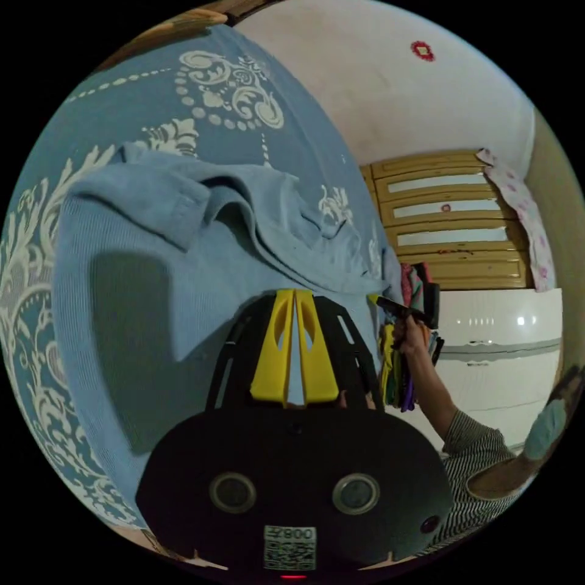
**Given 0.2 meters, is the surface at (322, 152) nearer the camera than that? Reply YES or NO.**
NO

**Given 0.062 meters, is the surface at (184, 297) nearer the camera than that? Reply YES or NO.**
NO

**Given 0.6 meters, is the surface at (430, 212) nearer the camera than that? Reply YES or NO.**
NO

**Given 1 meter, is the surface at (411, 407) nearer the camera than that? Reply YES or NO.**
YES

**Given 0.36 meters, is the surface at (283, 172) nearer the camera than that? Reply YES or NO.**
YES

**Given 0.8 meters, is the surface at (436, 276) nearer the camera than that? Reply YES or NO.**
NO

